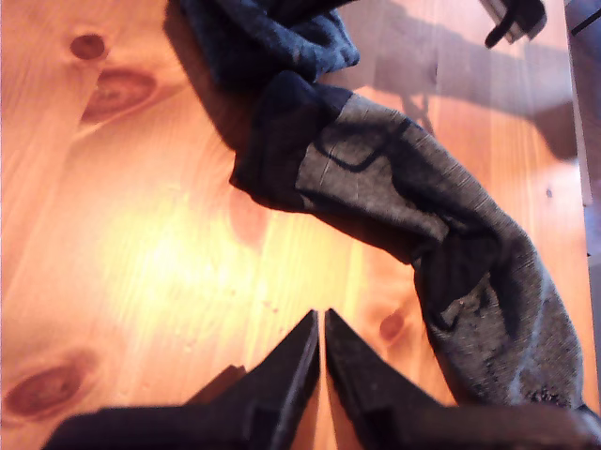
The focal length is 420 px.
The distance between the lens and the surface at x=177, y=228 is 191 millimeters.
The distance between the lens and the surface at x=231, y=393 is 84 millimeters.
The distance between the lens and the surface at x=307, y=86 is 204 millimeters.
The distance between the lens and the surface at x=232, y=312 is 190 millimeters.
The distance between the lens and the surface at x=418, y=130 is 207 millimeters.
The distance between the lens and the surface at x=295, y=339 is 108 millimeters.
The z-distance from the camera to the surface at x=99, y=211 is 180 millimeters.
